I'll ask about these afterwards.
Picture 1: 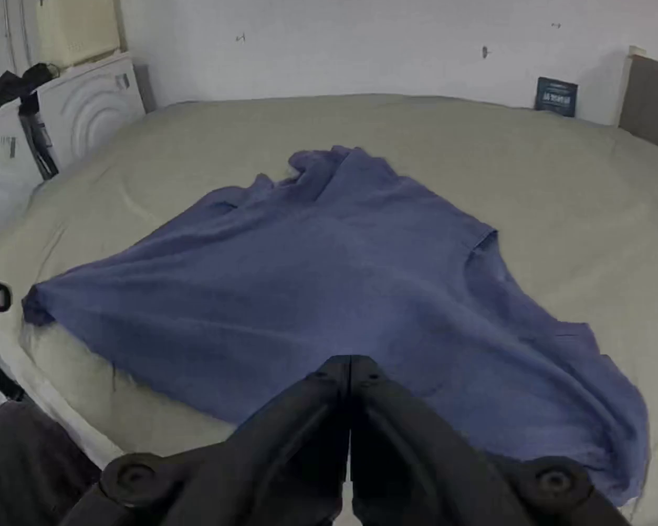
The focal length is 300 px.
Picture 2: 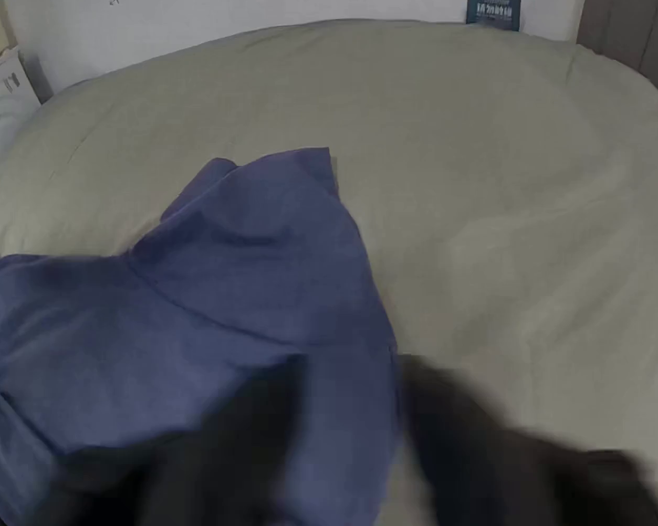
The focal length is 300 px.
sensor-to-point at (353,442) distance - 0.13 metres
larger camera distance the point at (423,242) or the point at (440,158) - the point at (440,158)
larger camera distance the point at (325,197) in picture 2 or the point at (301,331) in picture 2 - the point at (325,197) in picture 2
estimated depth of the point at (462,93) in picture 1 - 0.90 metres
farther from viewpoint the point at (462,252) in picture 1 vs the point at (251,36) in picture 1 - the point at (251,36) in picture 1
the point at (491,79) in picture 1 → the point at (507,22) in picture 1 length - 0.23 metres
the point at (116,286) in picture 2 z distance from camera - 0.21 metres
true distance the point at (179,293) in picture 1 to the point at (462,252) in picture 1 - 0.31 metres
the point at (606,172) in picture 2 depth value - 0.21 metres
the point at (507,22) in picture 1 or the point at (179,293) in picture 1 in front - the point at (179,293) in picture 1
